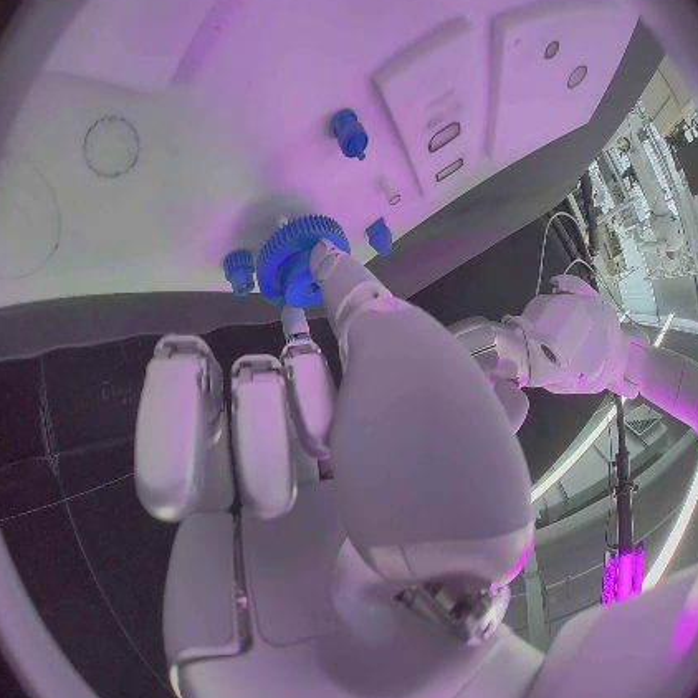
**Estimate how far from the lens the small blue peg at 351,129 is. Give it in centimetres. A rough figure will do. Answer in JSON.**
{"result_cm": 9}

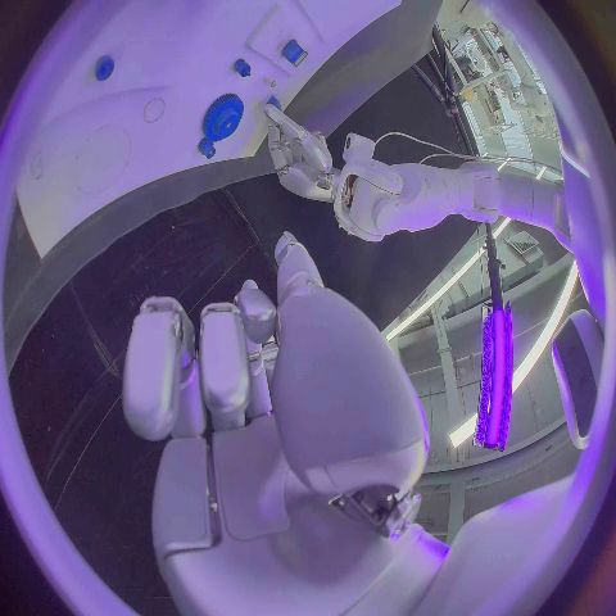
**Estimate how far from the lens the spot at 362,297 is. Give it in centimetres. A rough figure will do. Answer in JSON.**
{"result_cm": 124}

